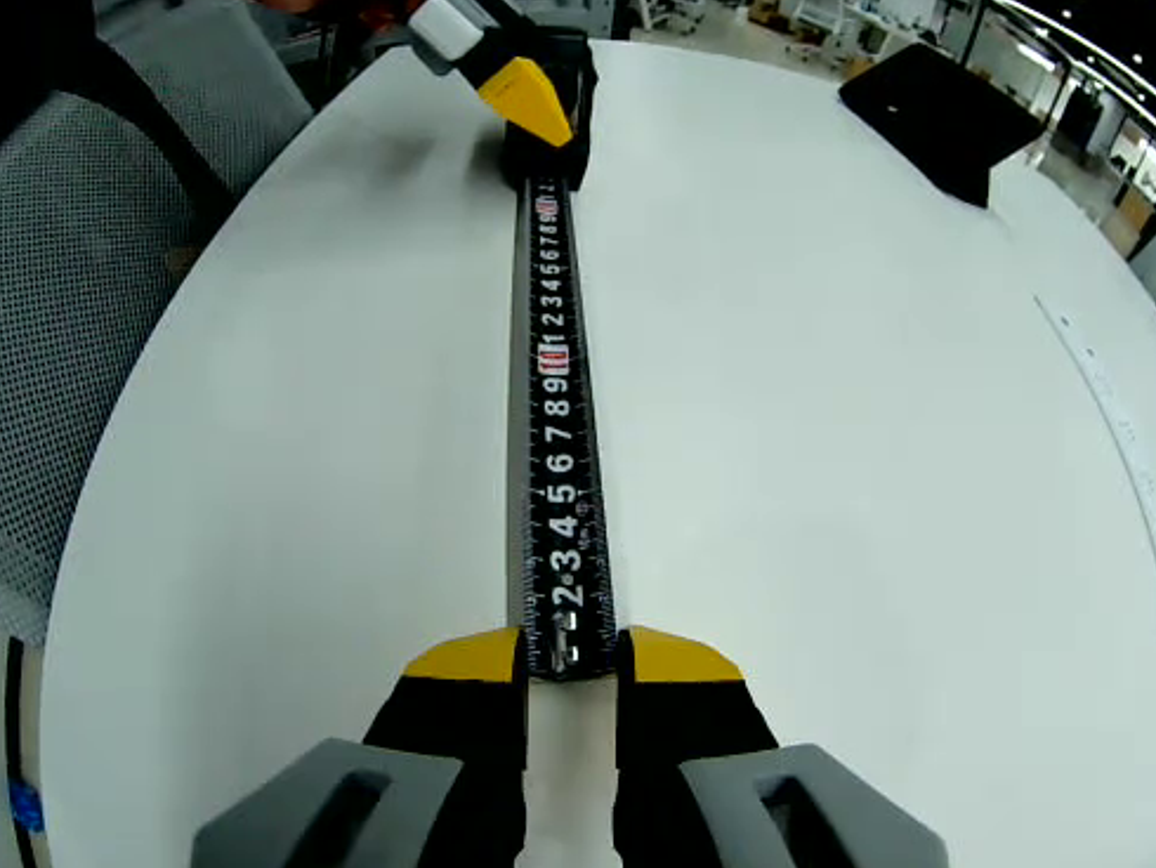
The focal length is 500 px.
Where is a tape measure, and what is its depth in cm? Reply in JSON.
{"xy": [565, 550], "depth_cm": 12.0}
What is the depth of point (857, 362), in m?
0.195
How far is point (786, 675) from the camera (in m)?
0.117
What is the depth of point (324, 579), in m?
0.123
